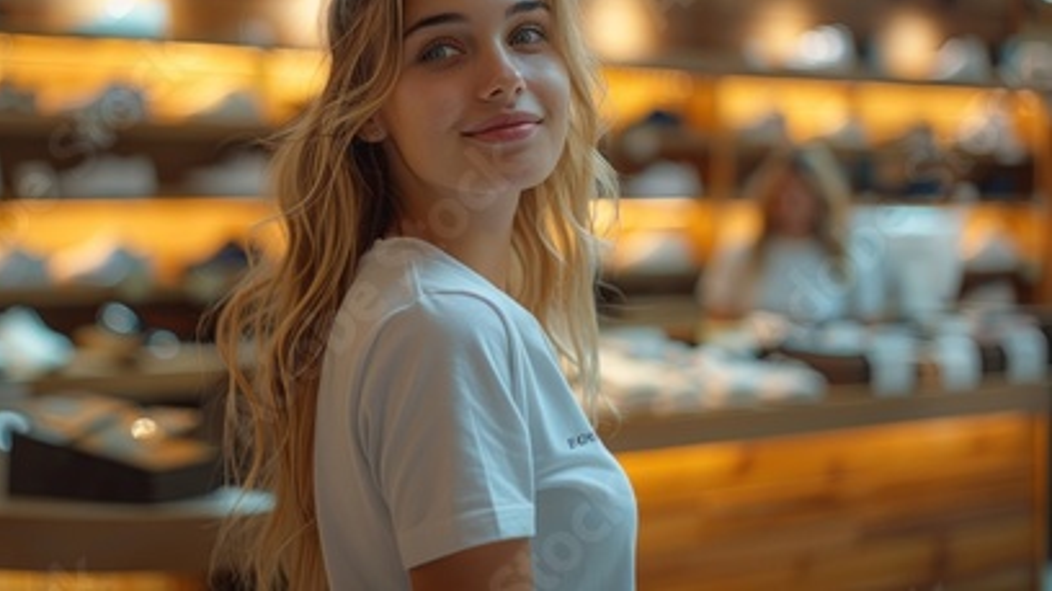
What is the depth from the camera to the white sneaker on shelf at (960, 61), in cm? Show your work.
Opposite edges: (931, 69), (991, 69)
Real size across the view ≈ 25.8 cm
Size in the image = 991 - 931 = 60 px
Focal length ≈ 1530 px
Depth = focal length * real size / size in the image = 1530 * 25.8 / 60 = 657.9 cm
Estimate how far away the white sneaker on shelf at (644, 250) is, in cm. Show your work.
Opposite edges: (605, 253), (693, 253)
Real size across the view ≈ 36.1 cm
Size in the image = 693 - 605 = 88 px
Depth = focal length * real size / size in the image = 1530 * 36.1 / 88 = 627.6 cm
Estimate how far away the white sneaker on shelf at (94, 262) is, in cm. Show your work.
Opposite edges: (50, 274), (148, 256)
Real size across the view ≈ 32.7 cm
Size in the image = sqrt((148 - 50)^2 + (274 - 256)^2) = 100 px
Depth = focal length * real size / size in the image = 1530 * 32.7 / 100 = 500.3 cm
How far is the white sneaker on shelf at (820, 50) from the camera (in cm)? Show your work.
Opposite edges: (786, 60), (854, 60)
Real size across the view ≈ 28.9 cm
Size in the image = 854 - 786 = 68 px
Depth = focal length * real size / size in the image = 1530 * 28.9 / 68 = 650.2 cm
